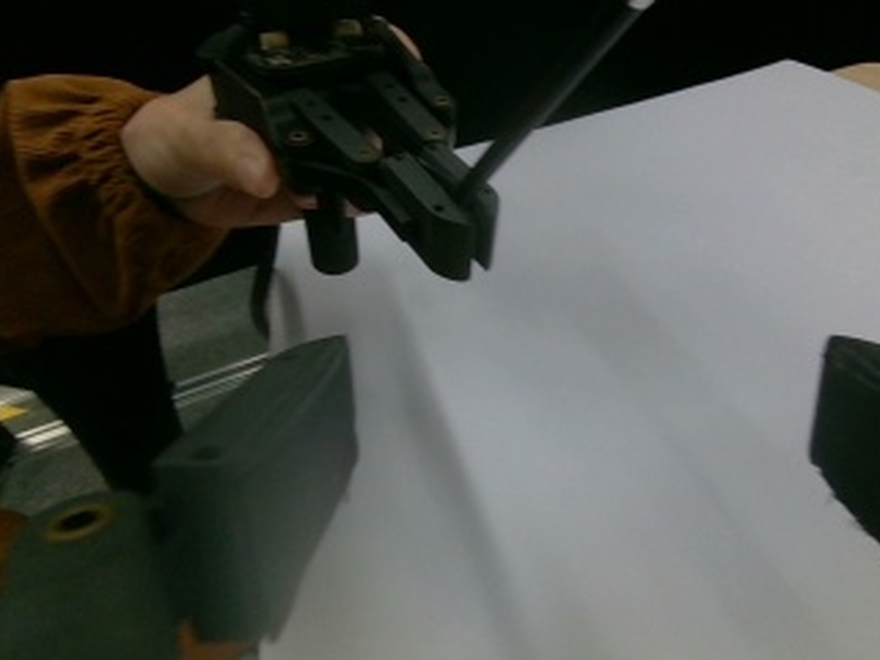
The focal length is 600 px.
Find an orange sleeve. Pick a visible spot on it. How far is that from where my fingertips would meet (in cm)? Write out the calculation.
Where the fingertips would meet: at (579, 362), depth ≈ 11.2 cm
Orange sleeve: at (72, 251), depth ≈ 27.8 cm
Forward = object depth - fingertip depth = 27.8 - 11.2 = 16.6 cm
Right of the fingertips ≈ -22.5 cm
Down from the fingertips ≈ -4.2 cm
Straight-line distance = sqrt(forward^2 + right^2 + down^2) = sqrt(16.6^2 + (-22.5)^2 + (-4.2)^2) = 28.3 cm
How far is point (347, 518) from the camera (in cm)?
25.6
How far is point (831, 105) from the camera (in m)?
0.484
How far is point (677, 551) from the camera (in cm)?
22.5
